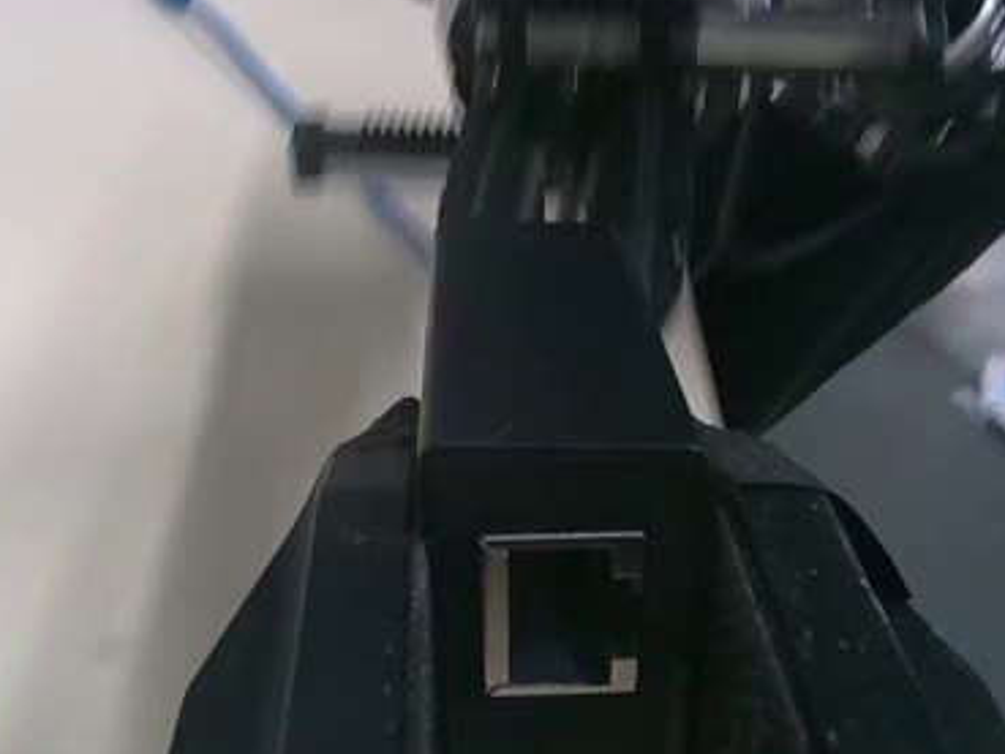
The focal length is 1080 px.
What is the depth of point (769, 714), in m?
0.06
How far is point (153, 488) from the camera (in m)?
0.25
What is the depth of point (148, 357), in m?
0.28
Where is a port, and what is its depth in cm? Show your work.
Location: (559, 613)
Edges: (483, 616), (635, 616)
Size in the image = 635 - 483 = 152 px
Real size: about 1.1 cm
Depth = focal length * real size / size in the image = 1080 * 1.1 / 152 = 7.8 cm
